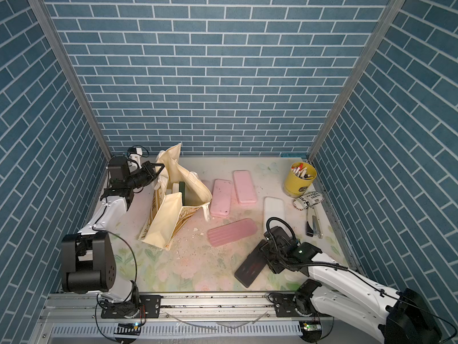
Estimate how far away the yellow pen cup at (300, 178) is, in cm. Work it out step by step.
Edge pixels: (293, 195), (307, 162)
Physical span: about 17.1 cm
Apparent span = sqrt((307 - 293)^2 + (195 - 162)^2) = 36 px
Focal length: about 210 px
Depth = focal length * physical span / apparent span = 210 * 17.1 / 36 = 99.8 cm
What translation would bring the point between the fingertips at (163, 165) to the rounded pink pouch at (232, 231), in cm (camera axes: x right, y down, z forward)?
29.2, 29.1, 10.1
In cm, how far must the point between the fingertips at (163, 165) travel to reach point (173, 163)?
4.3
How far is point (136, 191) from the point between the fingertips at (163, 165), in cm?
15.3
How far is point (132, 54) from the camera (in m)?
0.84
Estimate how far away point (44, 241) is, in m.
0.75
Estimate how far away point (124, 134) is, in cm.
115.9
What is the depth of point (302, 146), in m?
1.22
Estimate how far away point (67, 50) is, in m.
0.83
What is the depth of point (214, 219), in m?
0.98
